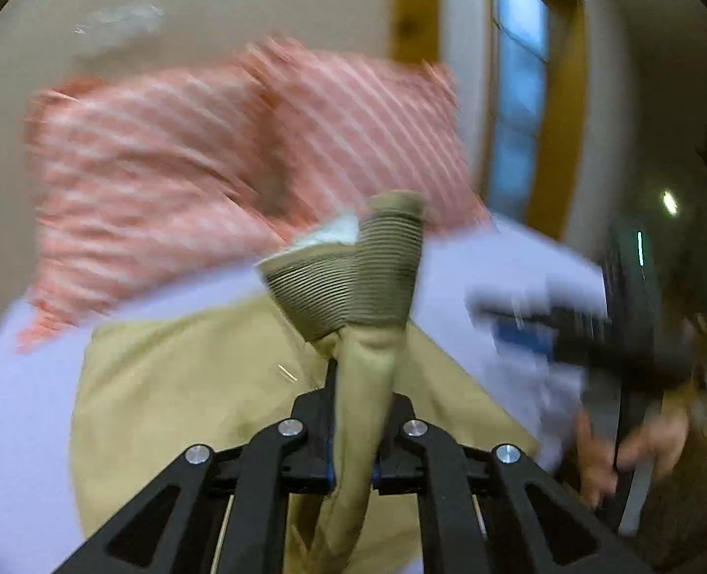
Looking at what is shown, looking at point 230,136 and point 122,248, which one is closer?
point 122,248

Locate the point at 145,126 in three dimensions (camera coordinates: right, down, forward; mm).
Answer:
(-309, -242, 325)

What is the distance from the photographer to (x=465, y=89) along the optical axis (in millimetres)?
662

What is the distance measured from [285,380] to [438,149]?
0.475 meters

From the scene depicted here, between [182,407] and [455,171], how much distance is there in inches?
21.92

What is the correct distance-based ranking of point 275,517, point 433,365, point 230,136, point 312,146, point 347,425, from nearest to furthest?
point 275,517
point 347,425
point 433,365
point 230,136
point 312,146

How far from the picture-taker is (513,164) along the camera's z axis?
1.413m

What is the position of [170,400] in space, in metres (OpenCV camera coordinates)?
(-0.147, 0.090, 0.198)

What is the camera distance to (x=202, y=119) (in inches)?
14.71

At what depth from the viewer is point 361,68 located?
43.5 centimetres

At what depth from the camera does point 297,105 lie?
0.459m

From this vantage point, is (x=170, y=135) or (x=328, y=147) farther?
(x=328, y=147)

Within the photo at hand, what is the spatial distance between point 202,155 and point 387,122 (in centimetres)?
30.2

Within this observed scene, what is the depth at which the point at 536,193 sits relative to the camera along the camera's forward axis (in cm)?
159.4

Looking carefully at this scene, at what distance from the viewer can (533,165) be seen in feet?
4.981

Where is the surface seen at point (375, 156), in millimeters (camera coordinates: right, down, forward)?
(36, -210, 453)

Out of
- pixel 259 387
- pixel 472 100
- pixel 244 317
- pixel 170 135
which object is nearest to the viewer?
pixel 259 387

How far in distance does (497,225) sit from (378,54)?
48.0 cm

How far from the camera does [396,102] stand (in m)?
0.458

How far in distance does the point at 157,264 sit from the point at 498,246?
22.43 inches

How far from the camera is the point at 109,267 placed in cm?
29.9

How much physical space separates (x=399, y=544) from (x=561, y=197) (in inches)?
76.12

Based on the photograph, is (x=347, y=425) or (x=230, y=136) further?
(x=230, y=136)
